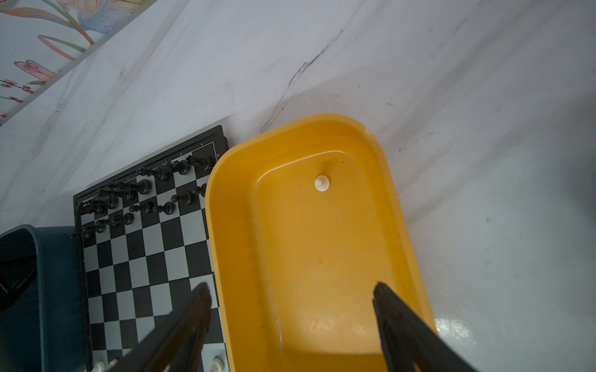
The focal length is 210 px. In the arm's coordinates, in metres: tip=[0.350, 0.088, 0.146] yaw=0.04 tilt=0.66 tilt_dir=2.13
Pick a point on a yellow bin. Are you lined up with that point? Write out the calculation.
Yellow bin: pixel (225, 245)
Going straight down, the gripper lands at: (333, 240)
Offset right in the picture ~ -0.096 m
Offset up in the picture ~ -0.002 m
Picture right, in the arm's axes = (cos(yaw), sin(yaw)) = (cos(0.04), sin(0.04)) = (0.999, 0.040)
Picture up, in the arm's axes = (-sin(yaw), cos(yaw)) = (-0.040, 0.999)
Move = offset right * picture right + offset up * picture up = -0.096 * (0.999, 0.040) + (-0.002) * (-0.040, 0.999) = (-0.096, -0.006) m
New position = tip + move = (0.350, 0.088) + (-0.096, -0.006) = (0.254, 0.082) m
Length of the move = sqrt((-0.096)**2 + (-0.006)**2) = 0.096 m
Lined up (within 0.02 m)? 0.096 >= 0.02, so no
